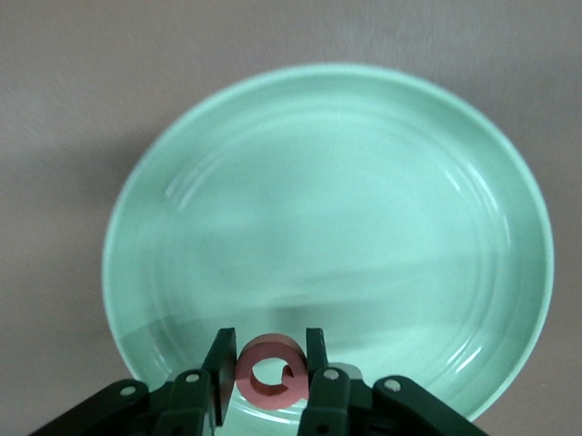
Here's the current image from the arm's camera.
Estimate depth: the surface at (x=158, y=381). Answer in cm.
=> approx. 17.2 centimeters
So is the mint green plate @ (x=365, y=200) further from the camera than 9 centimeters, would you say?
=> yes
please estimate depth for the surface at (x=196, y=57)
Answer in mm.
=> approx. 152 millimeters
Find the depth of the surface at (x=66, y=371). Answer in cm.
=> approx. 19.8 centimeters
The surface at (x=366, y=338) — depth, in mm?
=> approx. 185 millimeters
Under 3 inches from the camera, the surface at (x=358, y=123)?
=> no
